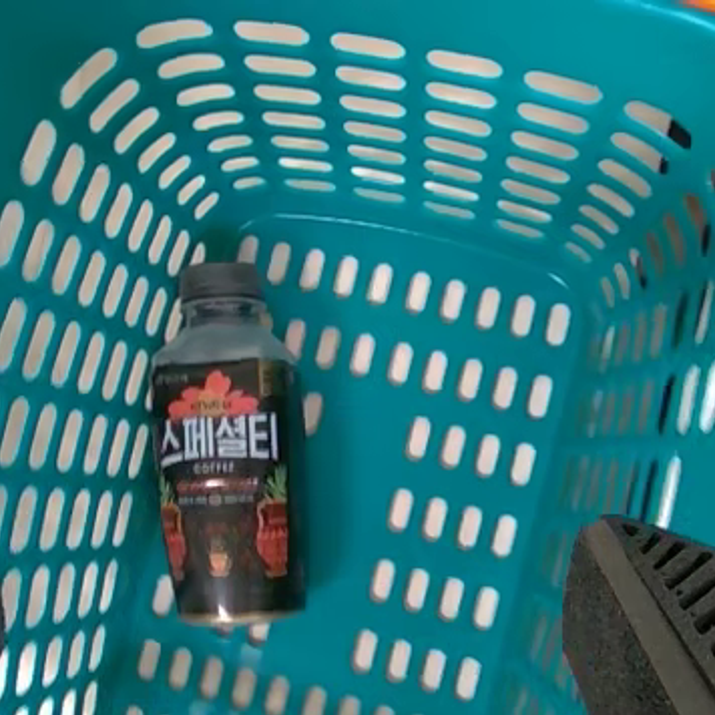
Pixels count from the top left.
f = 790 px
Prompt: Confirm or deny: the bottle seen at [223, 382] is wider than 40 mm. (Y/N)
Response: Y

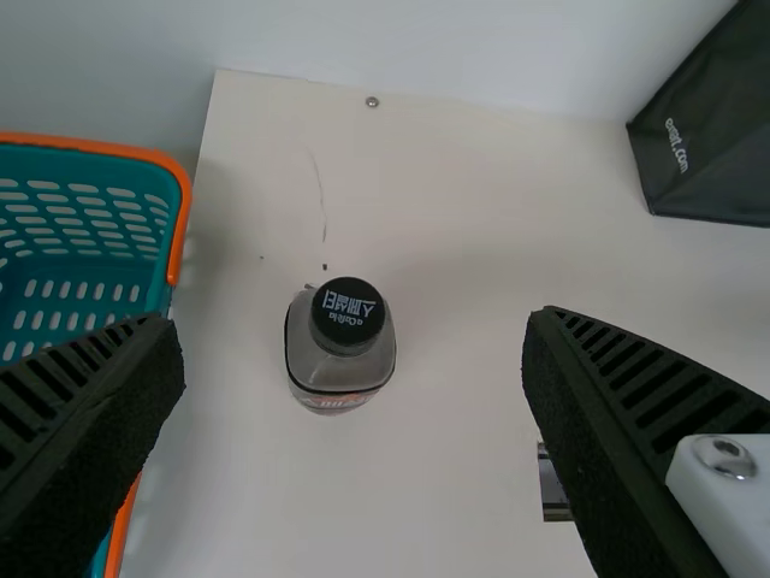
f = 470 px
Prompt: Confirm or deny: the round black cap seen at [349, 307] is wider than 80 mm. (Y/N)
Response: N

